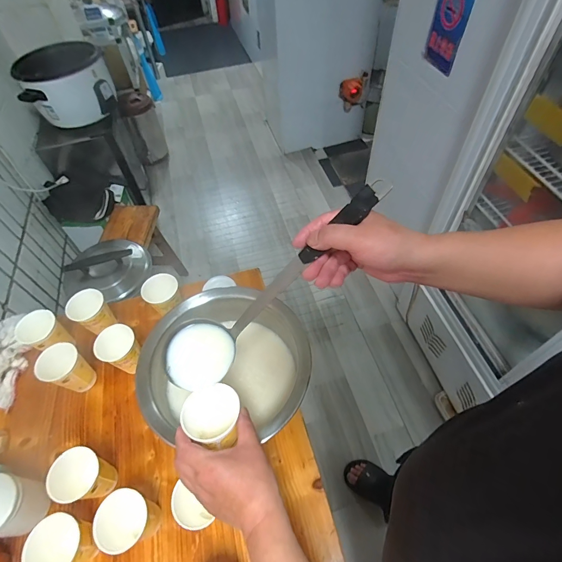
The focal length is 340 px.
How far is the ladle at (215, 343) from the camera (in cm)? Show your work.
Edges: (377, 181), (188, 392)
Actual size ≈ 33.5 cm
Apparent size = √((377 - 188)² + (392 - 181)²) = 283 px
Depth = focal length · actual size / apparent size = 340 · 33.5 / 283 = 40.2 cm
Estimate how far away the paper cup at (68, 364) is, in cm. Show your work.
Edges: (33, 372), (95, 372)
Actual size ≈ 12.7 cm
Apparent size = 95 - 33 = 62 px
Depth = focal length · actual size / apparent size = 340 · 12.7 / 62 = 69.6 cm
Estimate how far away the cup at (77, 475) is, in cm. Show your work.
Edges: (46, 475), (117, 475)
Actual size ≈ 12.2 cm
Apparent size = 117 - 46 = 71 px
Depth = focal length · actual size / apparent size = 340 · 12.2 / 71 = 58.4 cm
